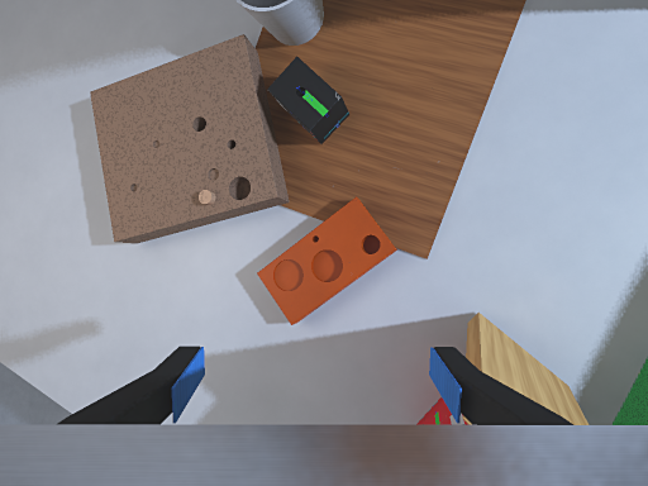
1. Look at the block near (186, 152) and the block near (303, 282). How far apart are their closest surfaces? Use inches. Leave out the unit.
1.7
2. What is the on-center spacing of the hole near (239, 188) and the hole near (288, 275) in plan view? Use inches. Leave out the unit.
3.8
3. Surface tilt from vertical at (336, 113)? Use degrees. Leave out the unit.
1
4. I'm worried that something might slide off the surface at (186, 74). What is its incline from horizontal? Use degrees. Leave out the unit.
0
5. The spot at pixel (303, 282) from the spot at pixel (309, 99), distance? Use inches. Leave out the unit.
6.8
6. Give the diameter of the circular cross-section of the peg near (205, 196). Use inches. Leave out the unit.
0.6
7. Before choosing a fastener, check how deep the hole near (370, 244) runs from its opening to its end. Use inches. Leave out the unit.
0.6
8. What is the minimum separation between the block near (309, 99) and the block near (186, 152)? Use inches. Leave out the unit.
0.6
